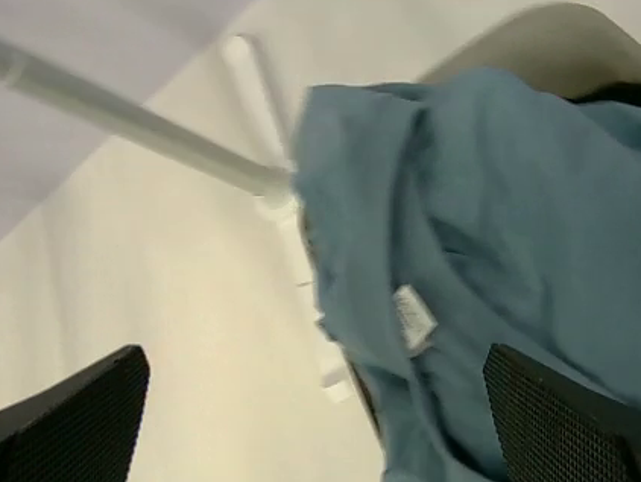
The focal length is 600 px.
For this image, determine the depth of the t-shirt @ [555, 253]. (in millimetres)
around 247mm

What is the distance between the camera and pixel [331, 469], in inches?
around 17.0in

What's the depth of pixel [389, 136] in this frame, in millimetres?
around 288mm

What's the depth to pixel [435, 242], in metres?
around 0.263m

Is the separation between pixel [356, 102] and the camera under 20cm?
no

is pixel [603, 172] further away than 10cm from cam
yes

